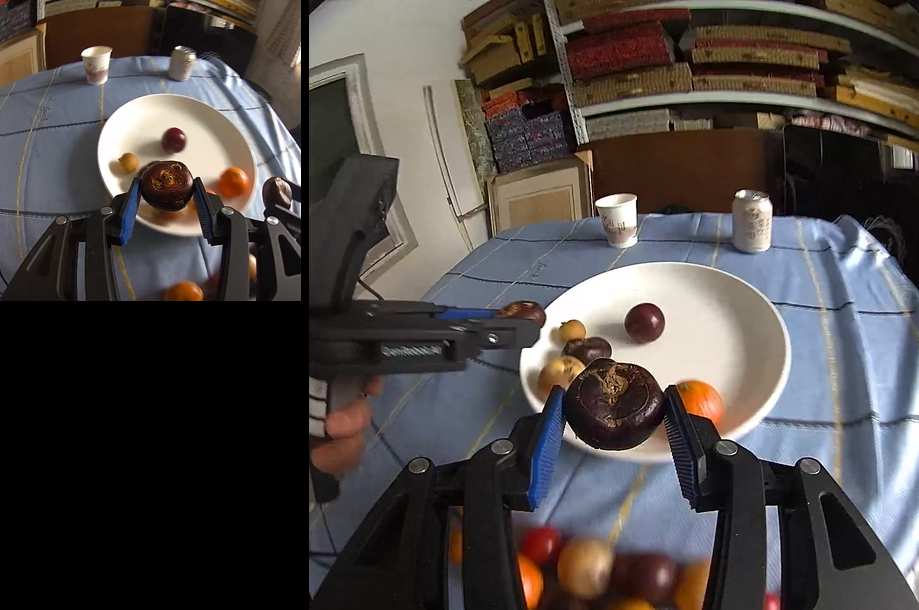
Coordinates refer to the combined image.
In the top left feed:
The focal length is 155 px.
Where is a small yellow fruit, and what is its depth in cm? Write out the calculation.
Position in the image: (128, 163)
Edges: (124, 153), (133, 171)
Span in pixels = √((133 - 124)² + (171 - 153)²) = 20 px
Real span ≈ 2.8 cm
Distance = focal length · real span / span in pixels = 155 · 2.8 / 20 = 21.7 cm
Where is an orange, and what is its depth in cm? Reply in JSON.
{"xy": [234, 181], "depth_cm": 19.9}
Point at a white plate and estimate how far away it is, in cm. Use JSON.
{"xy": [143, 113], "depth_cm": 27.7}
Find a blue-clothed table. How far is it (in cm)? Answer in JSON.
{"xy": [43, 129], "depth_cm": 23.0}
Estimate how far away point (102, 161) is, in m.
0.187
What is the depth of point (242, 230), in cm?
6.0
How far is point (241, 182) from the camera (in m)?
0.199
